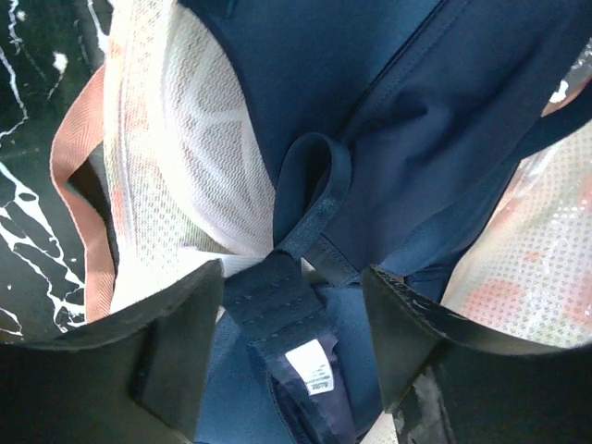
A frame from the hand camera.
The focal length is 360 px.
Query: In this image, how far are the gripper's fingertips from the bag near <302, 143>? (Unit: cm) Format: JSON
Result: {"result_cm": 5.2}
